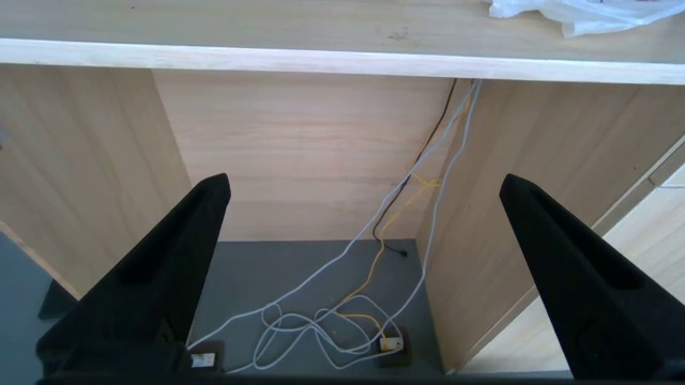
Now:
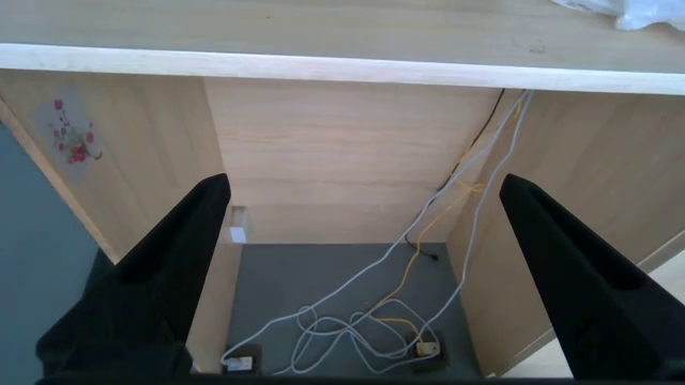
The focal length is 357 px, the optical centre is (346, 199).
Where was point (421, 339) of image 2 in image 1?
[383, 334]
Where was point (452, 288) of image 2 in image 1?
[415, 283]
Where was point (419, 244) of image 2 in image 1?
[382, 240]
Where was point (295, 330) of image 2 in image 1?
[259, 327]
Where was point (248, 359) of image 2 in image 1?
[211, 356]
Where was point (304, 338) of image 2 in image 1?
[267, 334]
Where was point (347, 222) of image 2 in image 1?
[313, 219]
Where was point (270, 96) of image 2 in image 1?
[220, 92]
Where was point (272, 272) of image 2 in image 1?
[239, 269]
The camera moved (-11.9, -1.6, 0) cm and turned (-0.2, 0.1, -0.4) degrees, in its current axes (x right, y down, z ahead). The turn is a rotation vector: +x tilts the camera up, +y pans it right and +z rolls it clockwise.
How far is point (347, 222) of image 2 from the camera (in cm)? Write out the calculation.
In image 1: (313, 219)
Lens distortion: small
With the camera's turn undone = (313, 219) rotated by (0.2, -0.1, 0.4) degrees = (312, 218)
Shift in x = 312 - 347 = -35 px
Pixels from centre = 312 - 346 = -34 px
Depth = (focal length * move right - pixels from centre * move ahead) / shift = (357 * (-11.9) - (-34) * 0) / (-35) = (-4248.3 - 0) / (-35) = -4248.3 / (-35) = 121.4 cm
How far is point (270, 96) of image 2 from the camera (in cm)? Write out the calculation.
In image 1: (220, 92)
Lens distortion: small
With the camera's turn undone = (220, 92) rotated by (0.2, -0.1, 0.4) degrees = (220, 90)
Shift in x = 220 - 270 = -50 px
Pixels from centre = 220 - 346 = -126 px
Depth = (focal length * move right - pixels from centre * move ahead) / shift = (357 * (-11.9) - (-126) * 0) / (-50) = (-4248.3 - 0) / (-50) = -4248.3 / (-50) = 85.0 cm
